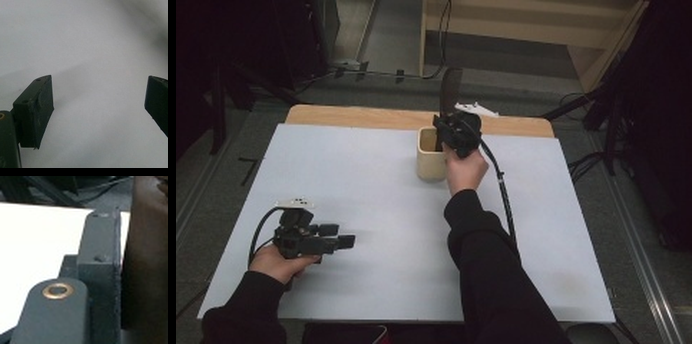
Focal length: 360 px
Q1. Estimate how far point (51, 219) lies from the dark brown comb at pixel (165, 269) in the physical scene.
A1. 334 mm

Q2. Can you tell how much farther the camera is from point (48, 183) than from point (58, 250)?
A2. 1021 mm

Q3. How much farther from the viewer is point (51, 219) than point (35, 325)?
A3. 347 mm

